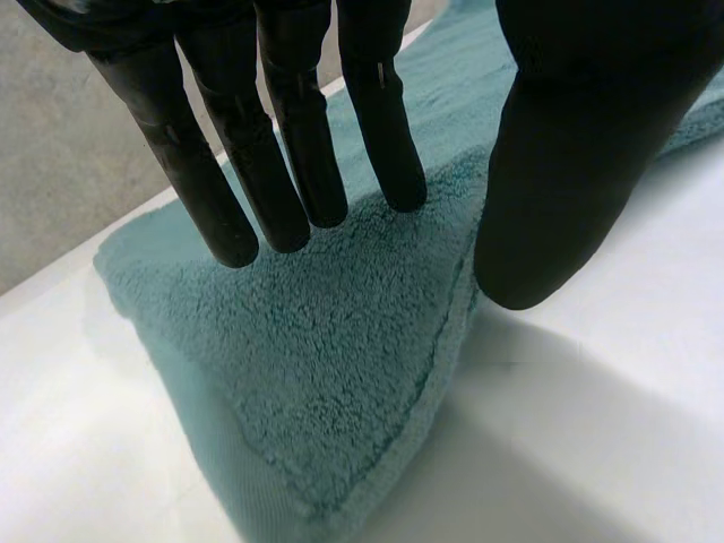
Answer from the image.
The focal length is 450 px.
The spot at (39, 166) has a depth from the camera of 52.9 centimeters.
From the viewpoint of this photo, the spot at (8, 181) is 51.8 centimeters away.
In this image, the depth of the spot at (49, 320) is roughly 32.5 centimeters.
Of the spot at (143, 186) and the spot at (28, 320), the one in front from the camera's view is the spot at (28, 320).
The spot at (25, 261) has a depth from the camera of 54.5 centimeters.
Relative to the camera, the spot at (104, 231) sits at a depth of 56.7 centimeters.
